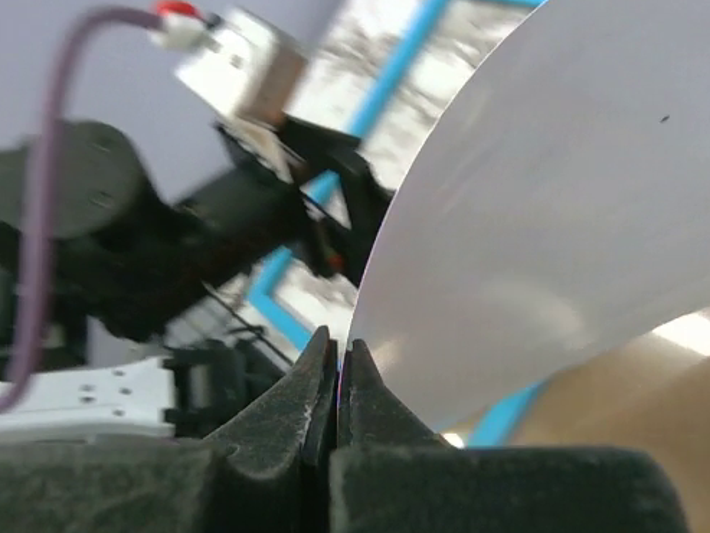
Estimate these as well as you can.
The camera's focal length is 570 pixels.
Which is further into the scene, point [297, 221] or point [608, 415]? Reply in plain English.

Point [608, 415] is more distant.

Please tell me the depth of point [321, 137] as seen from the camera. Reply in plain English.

Estimated at 28.6 cm.

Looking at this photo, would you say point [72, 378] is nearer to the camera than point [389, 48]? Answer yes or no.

yes

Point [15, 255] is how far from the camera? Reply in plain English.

Point [15, 255] sits about 23.5 cm away.

